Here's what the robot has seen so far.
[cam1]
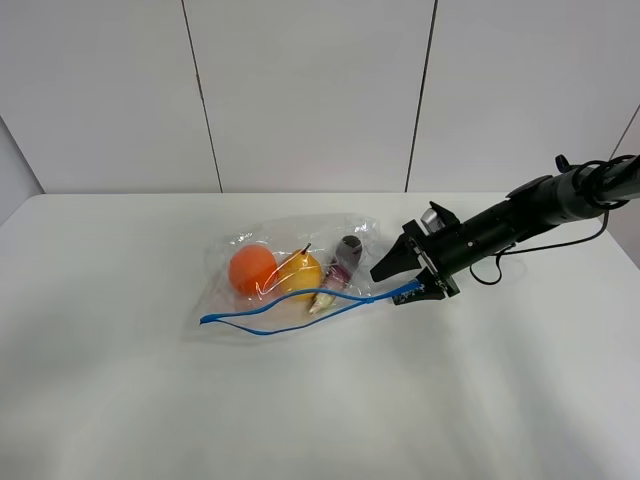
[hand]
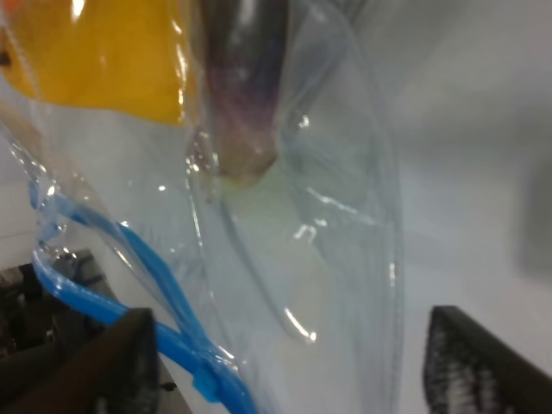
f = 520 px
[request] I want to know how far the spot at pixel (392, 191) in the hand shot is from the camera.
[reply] I'd say 169 mm.
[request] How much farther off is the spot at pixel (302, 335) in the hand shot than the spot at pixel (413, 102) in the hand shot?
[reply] The spot at pixel (302, 335) in the hand shot is 83 mm farther back.
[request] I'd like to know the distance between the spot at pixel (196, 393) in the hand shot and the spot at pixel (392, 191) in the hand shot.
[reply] About 283 mm apart.
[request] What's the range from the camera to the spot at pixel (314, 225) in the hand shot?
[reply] Roughly 205 mm.
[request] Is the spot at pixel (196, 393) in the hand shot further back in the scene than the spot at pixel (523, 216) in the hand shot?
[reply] yes
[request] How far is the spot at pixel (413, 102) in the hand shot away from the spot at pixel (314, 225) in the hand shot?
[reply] ~69 mm
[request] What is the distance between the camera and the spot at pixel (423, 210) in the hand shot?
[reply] About 160 mm.
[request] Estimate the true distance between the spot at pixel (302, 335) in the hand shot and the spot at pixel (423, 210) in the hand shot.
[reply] 102 mm
